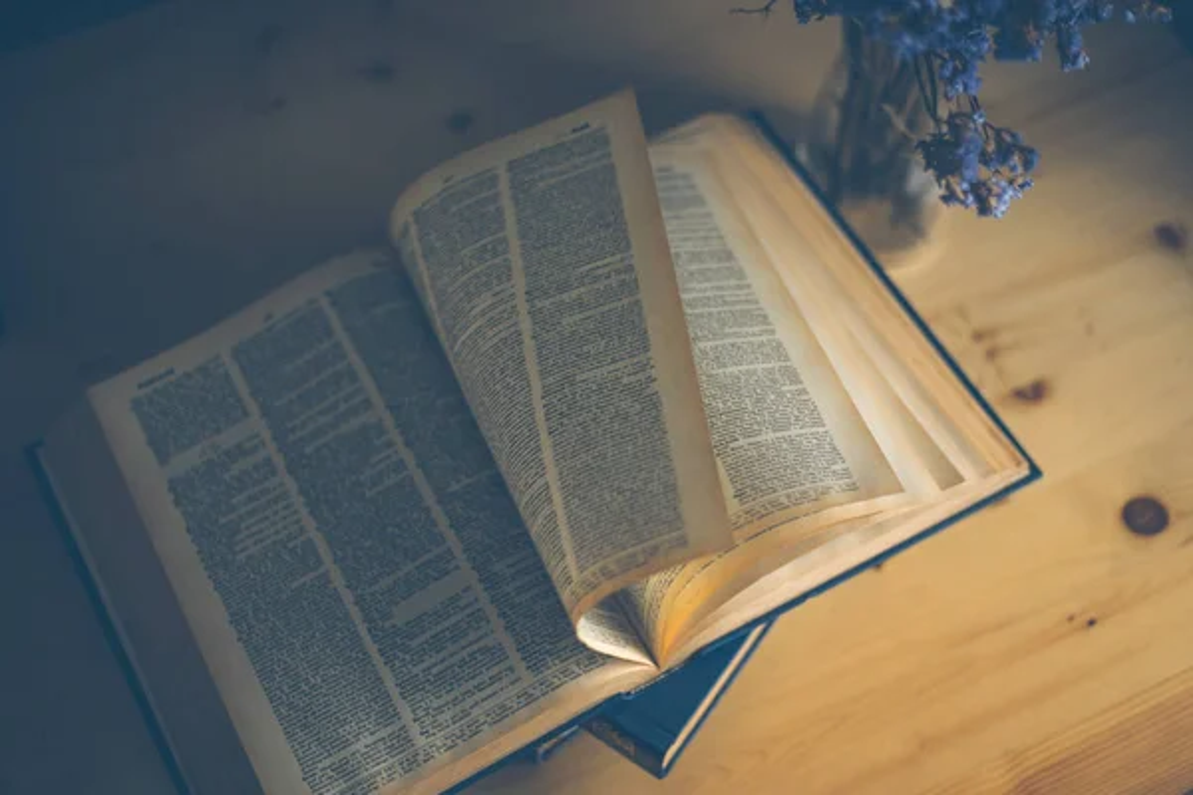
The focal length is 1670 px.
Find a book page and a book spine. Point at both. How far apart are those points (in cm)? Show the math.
Book page: pixel (573, 344), depth ≈ 73.0 cm
Book spine: pixel (627, 746), depth ≈ 74.0 cm
Gap across the image ≈ 18.0 cm
Depth gap = 74.0 - 73.0 = 1.0 cm
Distance = sqrt(gap across the image^2 + depth gap^2) = sqrt(18.0^2 + 1.0^2) = 18.0 cm
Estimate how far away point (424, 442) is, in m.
0.775
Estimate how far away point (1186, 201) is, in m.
0.860
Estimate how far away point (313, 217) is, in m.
0.875
